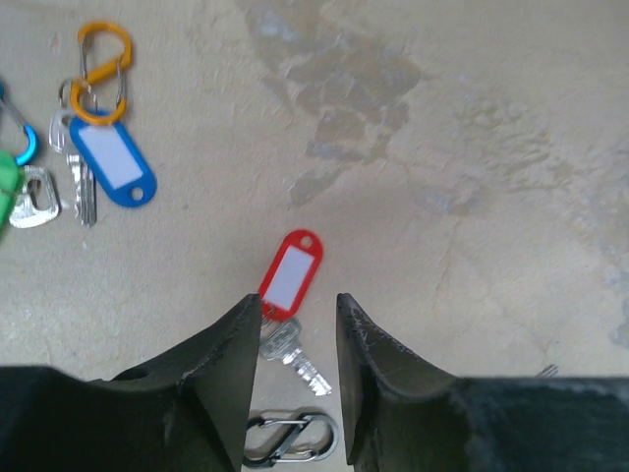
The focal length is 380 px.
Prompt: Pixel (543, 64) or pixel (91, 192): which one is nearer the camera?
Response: Pixel (91, 192).

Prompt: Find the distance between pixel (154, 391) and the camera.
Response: 2.1 inches.

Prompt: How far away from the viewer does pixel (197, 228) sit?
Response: 7.3 inches.

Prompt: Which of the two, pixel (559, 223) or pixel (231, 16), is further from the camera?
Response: Pixel (559, 223).

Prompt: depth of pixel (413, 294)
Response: 8.5 inches.

